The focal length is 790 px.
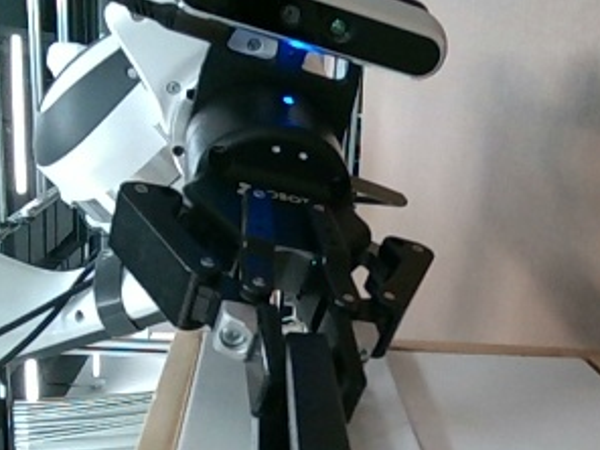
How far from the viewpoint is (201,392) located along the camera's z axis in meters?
0.250

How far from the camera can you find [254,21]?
31.0 cm

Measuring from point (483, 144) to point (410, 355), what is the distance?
12.17 inches

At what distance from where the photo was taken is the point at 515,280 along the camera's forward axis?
50.8 centimetres

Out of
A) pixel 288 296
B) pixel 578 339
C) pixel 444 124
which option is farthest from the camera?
pixel 444 124

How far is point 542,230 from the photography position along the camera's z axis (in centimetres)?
46.7

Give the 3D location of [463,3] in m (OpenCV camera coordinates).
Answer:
(0.143, -0.192, 0.697)

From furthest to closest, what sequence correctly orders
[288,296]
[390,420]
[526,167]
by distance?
[526,167]
[288,296]
[390,420]

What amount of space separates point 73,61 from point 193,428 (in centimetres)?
27.7

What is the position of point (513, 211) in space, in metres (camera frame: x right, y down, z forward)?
(0.145, -0.009, 0.523)

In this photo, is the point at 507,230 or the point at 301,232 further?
the point at 507,230

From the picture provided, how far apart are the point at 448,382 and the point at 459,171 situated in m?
0.389

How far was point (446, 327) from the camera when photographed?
26.73 inches

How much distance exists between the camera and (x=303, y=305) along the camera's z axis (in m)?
0.272

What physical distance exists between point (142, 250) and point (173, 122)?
8.0 centimetres

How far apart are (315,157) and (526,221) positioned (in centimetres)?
23.0

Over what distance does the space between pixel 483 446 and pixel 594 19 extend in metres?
0.261

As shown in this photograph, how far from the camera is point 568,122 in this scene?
439 mm

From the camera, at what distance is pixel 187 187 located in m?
0.302

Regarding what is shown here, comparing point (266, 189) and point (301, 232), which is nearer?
point (301, 232)

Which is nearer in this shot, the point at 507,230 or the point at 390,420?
the point at 390,420

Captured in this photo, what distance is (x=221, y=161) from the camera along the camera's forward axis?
0.307 meters

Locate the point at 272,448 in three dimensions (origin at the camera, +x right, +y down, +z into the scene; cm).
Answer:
(-0.8, 6.1, 21.2)
